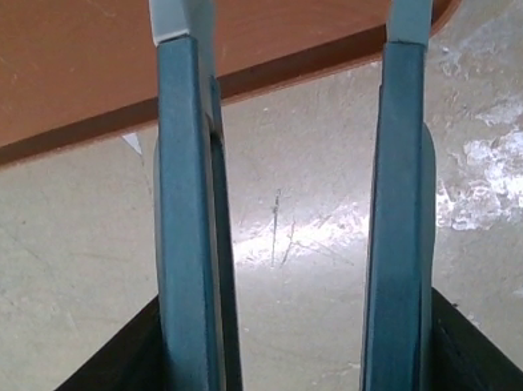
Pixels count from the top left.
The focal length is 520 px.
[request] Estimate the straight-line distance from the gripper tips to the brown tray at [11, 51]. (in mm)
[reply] 211 millimetres.
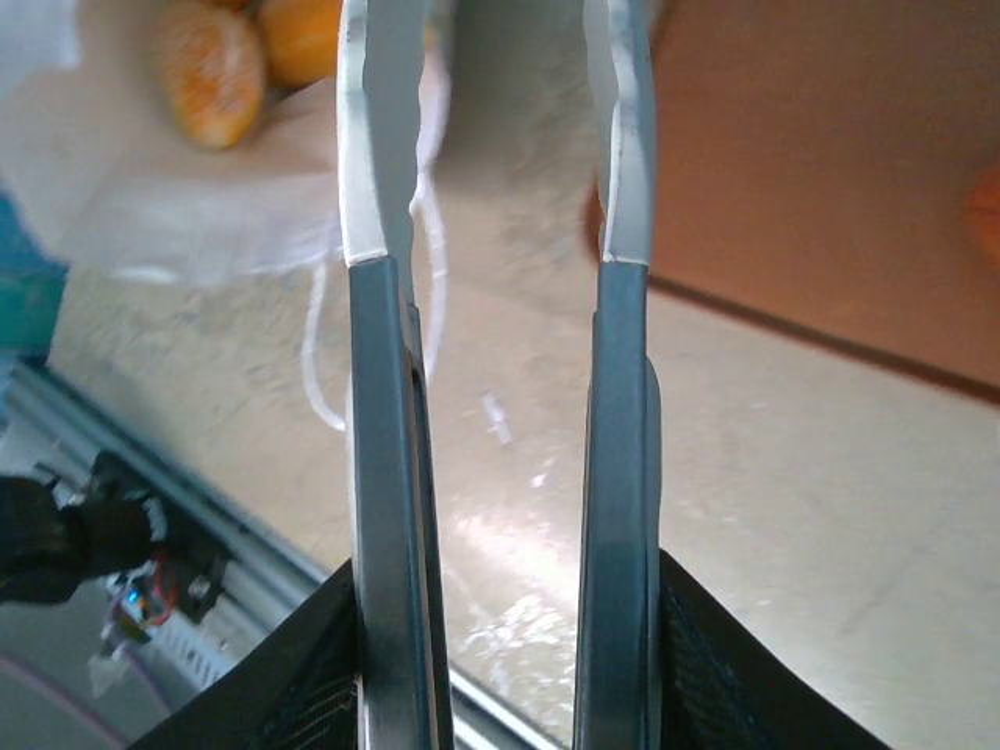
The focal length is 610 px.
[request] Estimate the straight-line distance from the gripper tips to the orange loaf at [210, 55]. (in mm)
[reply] 377 millimetres.
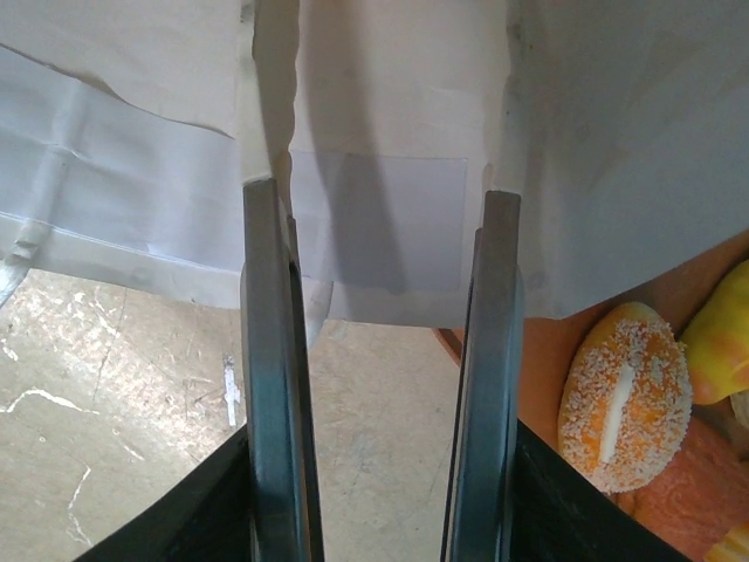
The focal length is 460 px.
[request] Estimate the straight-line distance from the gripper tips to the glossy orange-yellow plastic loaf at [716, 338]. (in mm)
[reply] 269 millimetres.
